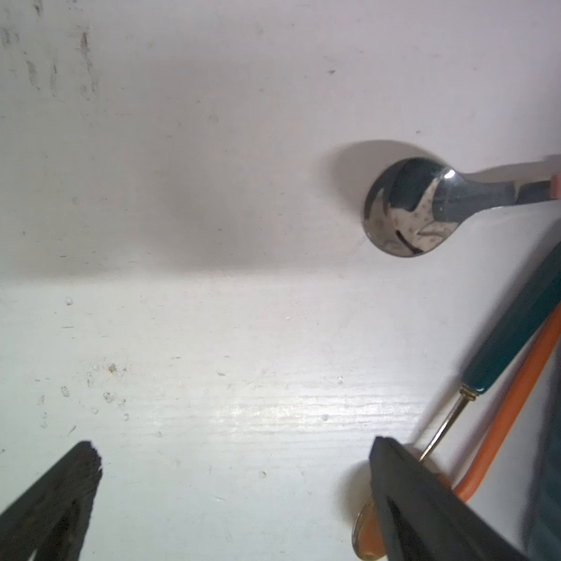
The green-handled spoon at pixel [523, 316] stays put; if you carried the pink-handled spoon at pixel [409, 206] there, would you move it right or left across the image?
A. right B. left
A
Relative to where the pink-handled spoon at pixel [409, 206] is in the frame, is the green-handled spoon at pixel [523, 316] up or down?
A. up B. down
B
